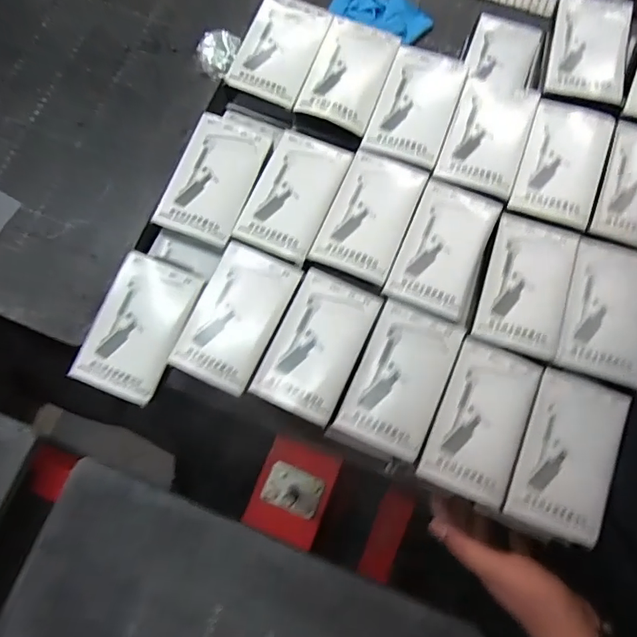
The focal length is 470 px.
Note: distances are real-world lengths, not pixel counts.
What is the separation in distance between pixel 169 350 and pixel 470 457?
0.253 meters

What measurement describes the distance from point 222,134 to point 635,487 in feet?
1.418

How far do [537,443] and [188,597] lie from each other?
36.5cm

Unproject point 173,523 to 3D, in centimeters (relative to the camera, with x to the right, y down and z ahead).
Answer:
(-14.6, 20.8, 48.0)

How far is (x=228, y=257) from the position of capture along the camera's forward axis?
403 mm

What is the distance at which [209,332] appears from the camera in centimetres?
39.1

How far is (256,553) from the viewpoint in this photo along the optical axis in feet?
1.585

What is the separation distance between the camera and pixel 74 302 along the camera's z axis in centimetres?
54.7

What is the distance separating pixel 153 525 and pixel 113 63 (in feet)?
1.845

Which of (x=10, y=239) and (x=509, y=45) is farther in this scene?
(x=10, y=239)

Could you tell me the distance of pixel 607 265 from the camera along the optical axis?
399 mm

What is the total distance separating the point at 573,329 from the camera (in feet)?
1.272

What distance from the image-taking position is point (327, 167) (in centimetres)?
42.4

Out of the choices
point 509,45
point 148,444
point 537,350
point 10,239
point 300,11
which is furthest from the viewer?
point 148,444

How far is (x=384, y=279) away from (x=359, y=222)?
54 millimetres

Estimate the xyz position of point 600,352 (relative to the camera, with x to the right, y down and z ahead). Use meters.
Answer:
(0.225, 0.027, 0.379)

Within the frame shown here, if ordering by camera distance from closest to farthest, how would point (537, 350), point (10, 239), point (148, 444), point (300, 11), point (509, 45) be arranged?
point (537, 350), point (300, 11), point (509, 45), point (10, 239), point (148, 444)

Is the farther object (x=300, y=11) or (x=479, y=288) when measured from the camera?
(x=300, y=11)

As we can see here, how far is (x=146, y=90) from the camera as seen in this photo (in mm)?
609

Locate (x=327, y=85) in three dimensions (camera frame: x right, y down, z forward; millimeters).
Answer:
(8, -215, 437)

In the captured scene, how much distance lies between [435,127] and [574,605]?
0.392 m

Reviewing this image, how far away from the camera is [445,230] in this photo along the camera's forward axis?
1.326 ft

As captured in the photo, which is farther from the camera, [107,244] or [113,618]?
[107,244]
